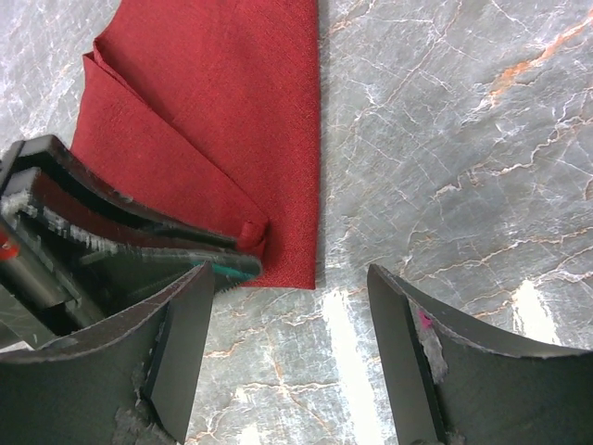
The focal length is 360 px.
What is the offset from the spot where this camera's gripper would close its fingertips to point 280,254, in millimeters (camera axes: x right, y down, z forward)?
(-7, -1, 82)

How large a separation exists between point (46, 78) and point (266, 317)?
0.365m

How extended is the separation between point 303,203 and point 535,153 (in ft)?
0.416

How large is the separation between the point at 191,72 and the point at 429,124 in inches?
7.47

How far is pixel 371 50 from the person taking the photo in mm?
222

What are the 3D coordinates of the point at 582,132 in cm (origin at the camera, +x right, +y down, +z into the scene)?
(13.6, -4.3, 17.0)

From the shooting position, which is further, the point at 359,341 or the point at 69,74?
the point at 69,74

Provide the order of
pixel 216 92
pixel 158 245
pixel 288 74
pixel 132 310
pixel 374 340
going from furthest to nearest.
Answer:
pixel 216 92 → pixel 288 74 → pixel 374 340 → pixel 158 245 → pixel 132 310

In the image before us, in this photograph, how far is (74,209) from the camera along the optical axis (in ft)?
0.477

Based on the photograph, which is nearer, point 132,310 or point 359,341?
point 132,310

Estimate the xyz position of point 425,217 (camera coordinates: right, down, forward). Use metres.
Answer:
(0.072, -0.003, 0.198)

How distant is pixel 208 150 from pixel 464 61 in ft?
0.577

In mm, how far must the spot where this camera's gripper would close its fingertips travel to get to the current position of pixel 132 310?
67

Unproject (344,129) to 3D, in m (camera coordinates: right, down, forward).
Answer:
(0.031, -0.058, 0.225)

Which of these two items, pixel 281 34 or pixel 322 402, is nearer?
pixel 322 402

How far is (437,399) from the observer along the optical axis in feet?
0.264

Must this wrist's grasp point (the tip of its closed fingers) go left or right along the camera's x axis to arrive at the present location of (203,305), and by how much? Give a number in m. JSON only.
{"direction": "left", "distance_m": 0.032}

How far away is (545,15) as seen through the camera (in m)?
0.181

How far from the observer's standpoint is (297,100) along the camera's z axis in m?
0.235

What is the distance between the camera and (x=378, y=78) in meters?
0.218

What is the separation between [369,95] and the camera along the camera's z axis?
0.220 metres

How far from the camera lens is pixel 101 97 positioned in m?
0.305

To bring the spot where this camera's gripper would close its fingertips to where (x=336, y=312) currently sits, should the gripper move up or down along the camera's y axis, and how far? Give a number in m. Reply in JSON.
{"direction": "down", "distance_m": 0.032}

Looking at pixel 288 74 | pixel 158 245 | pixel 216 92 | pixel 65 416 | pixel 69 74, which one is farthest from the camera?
pixel 69 74

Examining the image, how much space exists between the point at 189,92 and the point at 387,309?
9.40 inches

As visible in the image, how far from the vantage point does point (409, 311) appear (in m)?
0.100

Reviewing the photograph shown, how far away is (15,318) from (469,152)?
220 mm
